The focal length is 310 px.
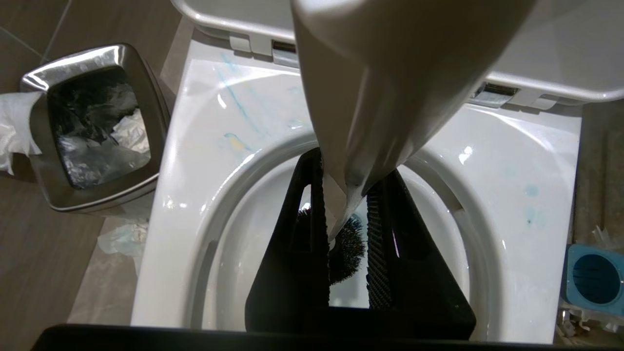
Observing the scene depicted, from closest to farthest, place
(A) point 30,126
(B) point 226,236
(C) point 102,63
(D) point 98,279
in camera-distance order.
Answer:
(B) point 226,236, (A) point 30,126, (C) point 102,63, (D) point 98,279

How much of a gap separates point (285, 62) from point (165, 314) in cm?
25.4

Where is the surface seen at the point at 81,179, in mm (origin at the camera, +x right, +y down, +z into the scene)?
(-315, 5, 424)

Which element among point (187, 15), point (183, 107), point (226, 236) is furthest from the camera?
point (226, 236)

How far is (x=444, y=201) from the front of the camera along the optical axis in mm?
360

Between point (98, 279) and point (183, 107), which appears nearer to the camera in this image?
point (183, 107)

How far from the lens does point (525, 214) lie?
29.6cm

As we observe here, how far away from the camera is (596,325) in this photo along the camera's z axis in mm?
574

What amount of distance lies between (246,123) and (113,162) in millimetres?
283

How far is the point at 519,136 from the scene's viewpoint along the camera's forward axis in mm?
309

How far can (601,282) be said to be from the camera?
530mm

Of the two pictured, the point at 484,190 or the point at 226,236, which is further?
the point at 226,236

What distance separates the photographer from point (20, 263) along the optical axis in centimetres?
51.3

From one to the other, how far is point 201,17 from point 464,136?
26.8cm

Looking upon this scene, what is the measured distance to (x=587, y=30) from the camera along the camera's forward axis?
0.219 m

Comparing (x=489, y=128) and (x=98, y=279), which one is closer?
(x=489, y=128)

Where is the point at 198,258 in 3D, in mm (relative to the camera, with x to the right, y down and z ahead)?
(-105, 76, 287)

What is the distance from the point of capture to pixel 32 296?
55.0 cm

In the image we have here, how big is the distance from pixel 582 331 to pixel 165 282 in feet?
2.481

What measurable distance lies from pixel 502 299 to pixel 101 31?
0.709 m

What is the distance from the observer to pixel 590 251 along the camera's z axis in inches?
20.81

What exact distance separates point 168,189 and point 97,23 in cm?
44.3

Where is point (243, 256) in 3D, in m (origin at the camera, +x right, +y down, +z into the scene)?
(-0.085, 0.098, 0.383)
